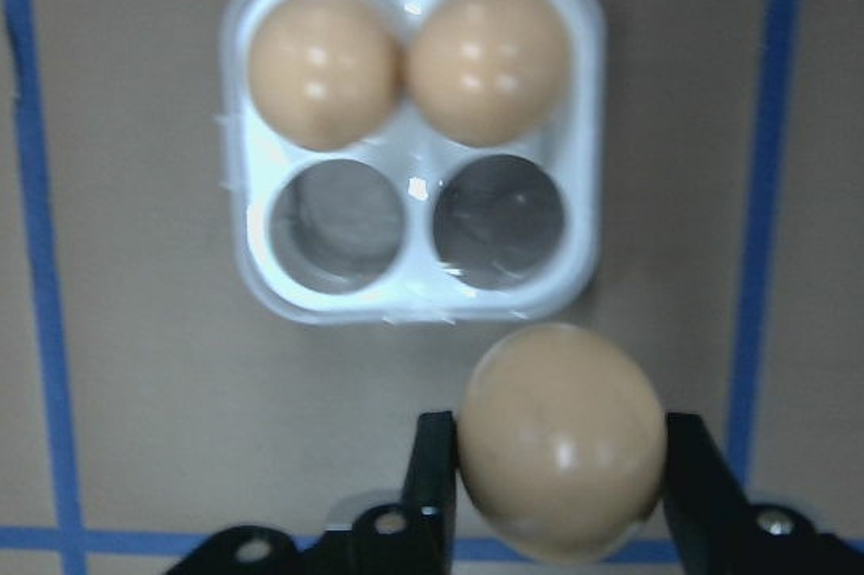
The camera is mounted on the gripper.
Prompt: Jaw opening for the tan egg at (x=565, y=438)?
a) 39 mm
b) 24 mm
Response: a) 39 mm

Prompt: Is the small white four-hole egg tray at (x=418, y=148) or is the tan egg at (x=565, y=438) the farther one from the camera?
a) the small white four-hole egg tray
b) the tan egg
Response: a) the small white four-hole egg tray

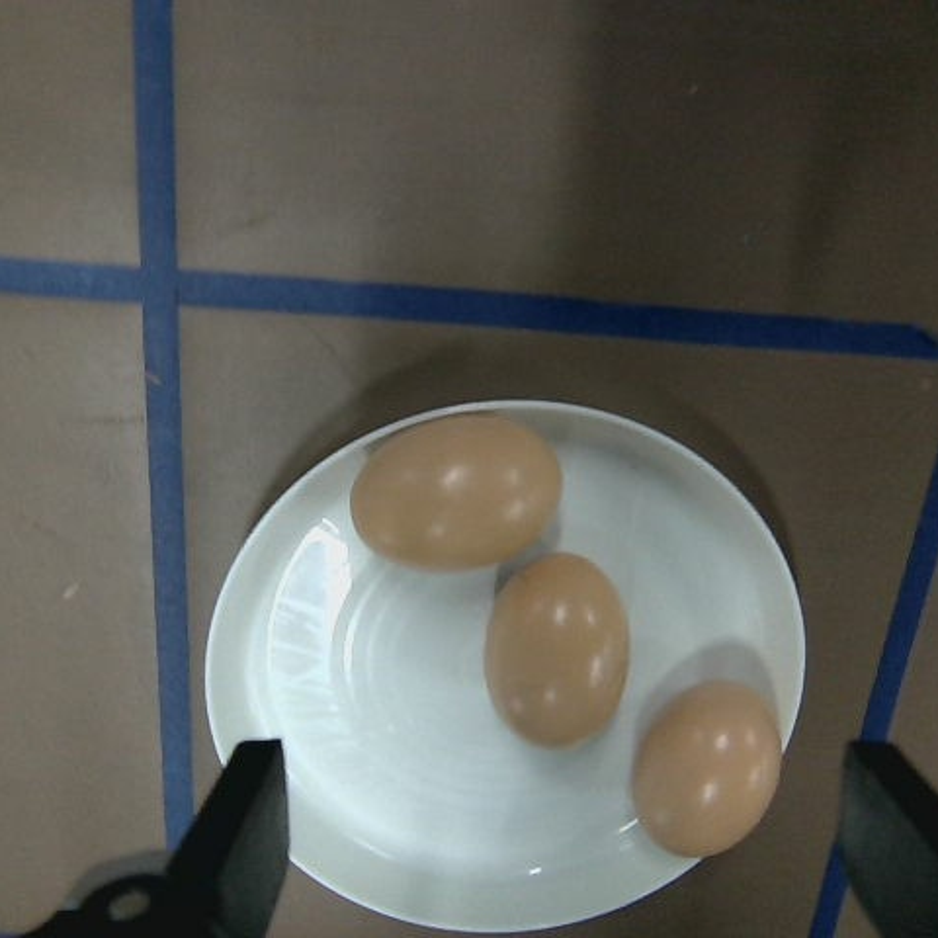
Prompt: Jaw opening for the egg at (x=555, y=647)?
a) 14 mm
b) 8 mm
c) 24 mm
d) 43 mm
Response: d) 43 mm

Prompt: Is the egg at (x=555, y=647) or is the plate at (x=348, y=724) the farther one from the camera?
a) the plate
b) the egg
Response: a) the plate

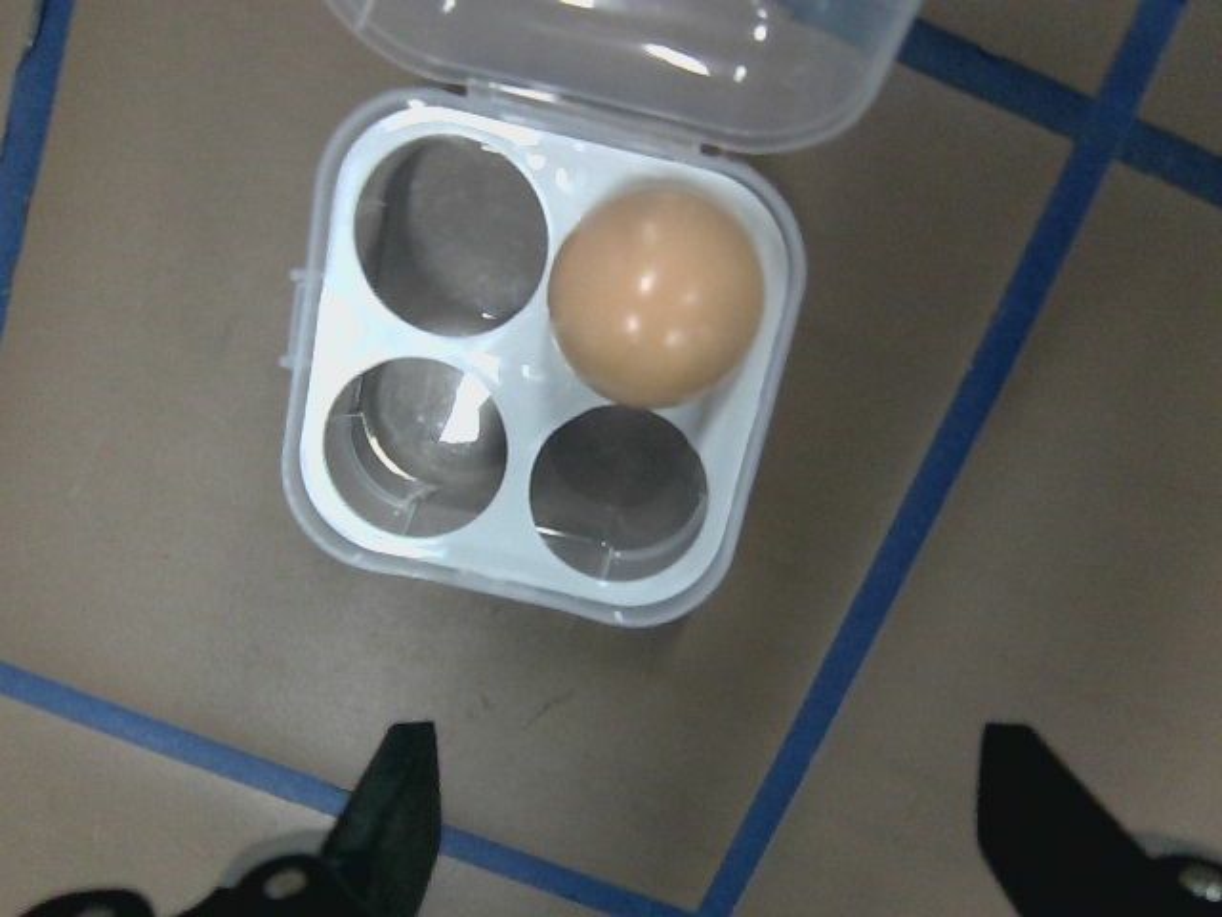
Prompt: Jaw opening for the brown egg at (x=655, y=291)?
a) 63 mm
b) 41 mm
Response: b) 41 mm

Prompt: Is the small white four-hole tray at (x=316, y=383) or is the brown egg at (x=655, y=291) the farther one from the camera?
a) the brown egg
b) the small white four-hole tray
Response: b) the small white four-hole tray

